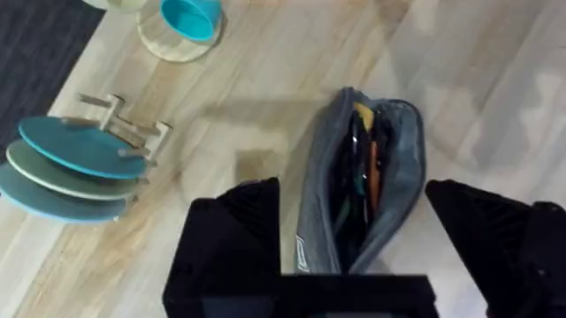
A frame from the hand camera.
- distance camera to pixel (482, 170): 38.4 cm.
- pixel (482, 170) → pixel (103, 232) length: 46.3 cm.
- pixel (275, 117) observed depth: 38.7 cm.
